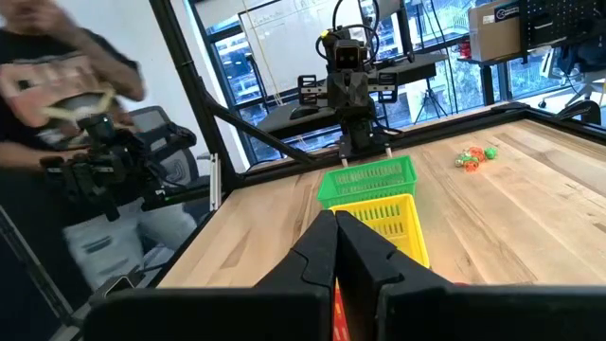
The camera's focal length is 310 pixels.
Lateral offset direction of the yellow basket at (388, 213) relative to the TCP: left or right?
right
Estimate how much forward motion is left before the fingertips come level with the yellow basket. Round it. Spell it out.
twenty-seven centimetres
